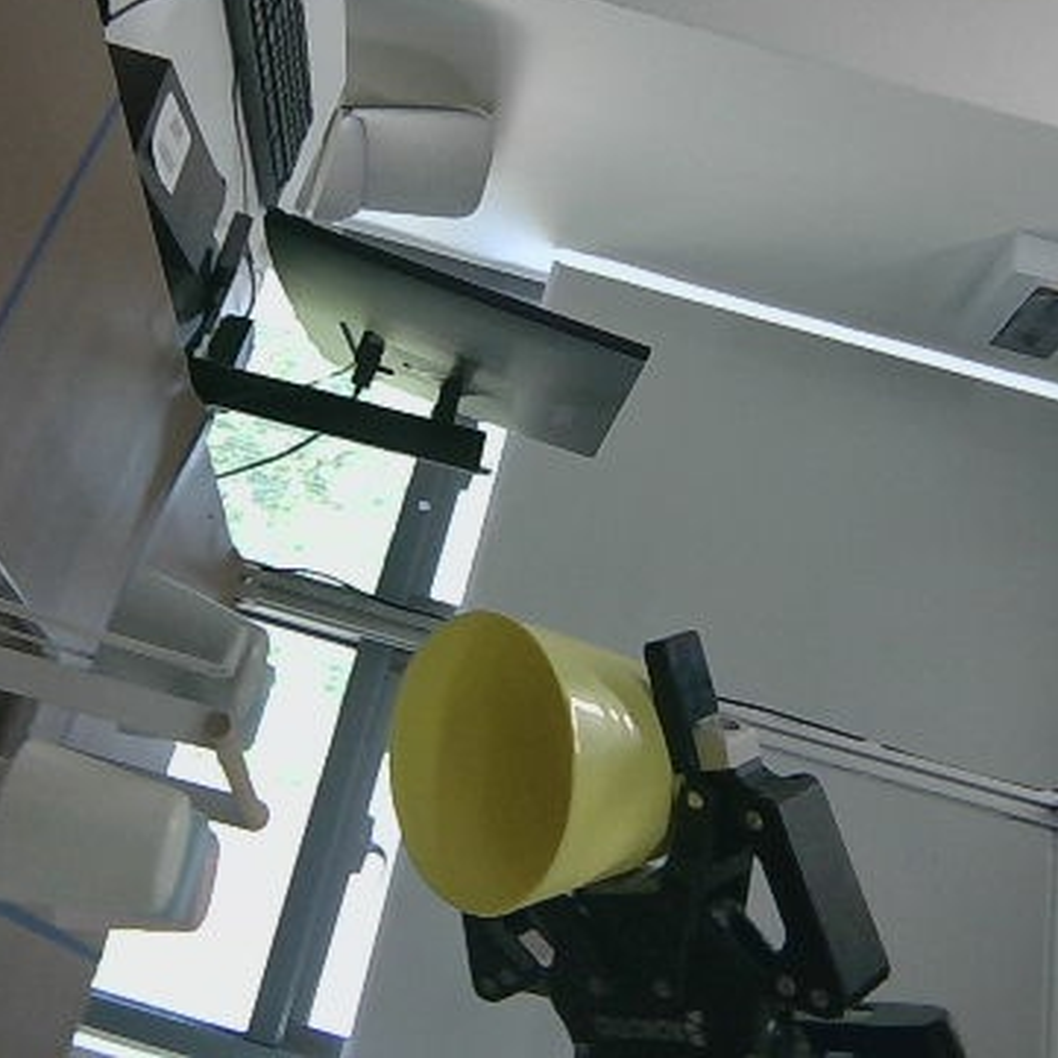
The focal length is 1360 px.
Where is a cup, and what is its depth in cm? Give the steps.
Position in the image: (531, 763)
Edge pixels: (480, 612), (566, 892)
Size in the image = sqrt((566 - 480)^2 + (892 - 612)^2) = 293 px
Real size: about 9.0 cm
Depth = focal length * real size / size in the image = 1360 * 9.0 / 293 = 41.8 cm
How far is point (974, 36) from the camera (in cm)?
236.1
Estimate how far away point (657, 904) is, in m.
0.43
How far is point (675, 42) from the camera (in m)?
2.39
